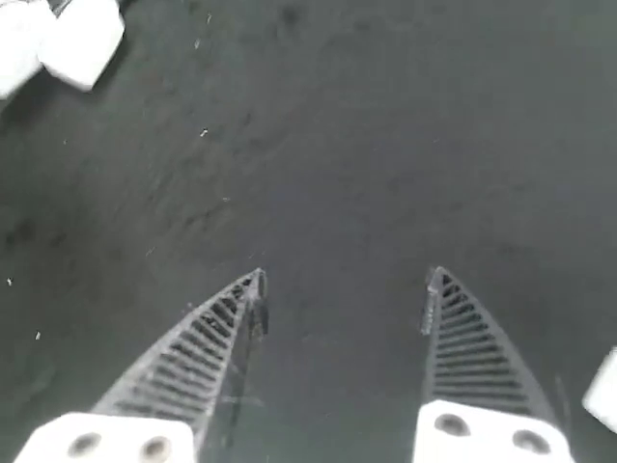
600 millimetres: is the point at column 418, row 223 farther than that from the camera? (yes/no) No.
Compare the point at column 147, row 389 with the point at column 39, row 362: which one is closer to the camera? The point at column 147, row 389.
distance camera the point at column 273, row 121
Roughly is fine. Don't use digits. Two hundred ninety-two millimetres.
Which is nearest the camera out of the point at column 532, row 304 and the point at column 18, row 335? The point at column 18, row 335.
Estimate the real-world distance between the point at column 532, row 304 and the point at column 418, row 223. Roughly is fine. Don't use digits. Ninety-two millimetres.
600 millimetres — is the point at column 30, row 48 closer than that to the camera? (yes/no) Yes.
